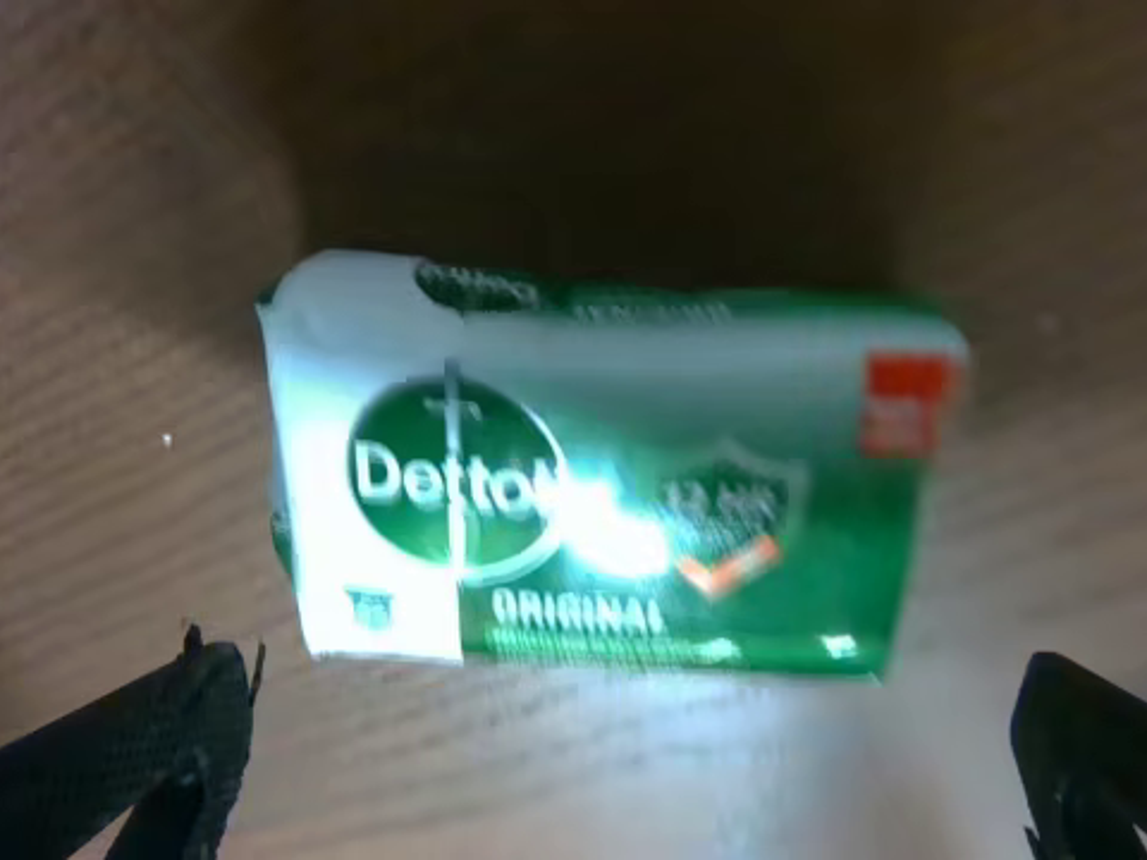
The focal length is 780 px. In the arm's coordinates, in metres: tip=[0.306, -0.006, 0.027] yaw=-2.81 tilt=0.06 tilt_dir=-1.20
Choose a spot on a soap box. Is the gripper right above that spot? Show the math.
Soap box: pixel (598, 517)
Spot straight below the gripper: (628, 652)
Error right in the picture ≈ -0.004 m
Error up in the picture ≈ 0.020 m
Picture right, in the arm's axes = (cos(yaw), sin(yaw)) = (cos(-2.81), sin(-2.81)) = (-0.946, -0.326)
Picture up, in the arm's axes = (-sin(yaw), cos(yaw)) = (0.326, -0.946)
Move = error right × picture right + error up × picture up = -0.004 × (-0.946, -0.326) + 0.020 × (0.326, -0.946) = (0.010, -0.018) m
Target = tip + move = (0.306, -0.006) + (0.010, -0.018) = (0.316, -0.024) m
Distance to move = √(0.010² + (-0.018)²) = 0.021 m
Lined up (within 0.02 m)? 0.021 ≥ 0.02, so no
